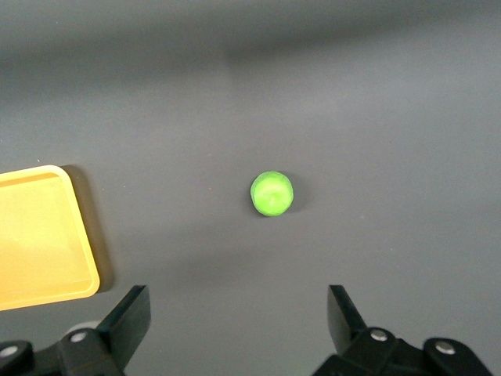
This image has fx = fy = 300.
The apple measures 2.9 in across.
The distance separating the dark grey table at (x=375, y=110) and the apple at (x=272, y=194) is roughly 9.5 in.
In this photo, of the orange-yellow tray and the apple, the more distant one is the orange-yellow tray.
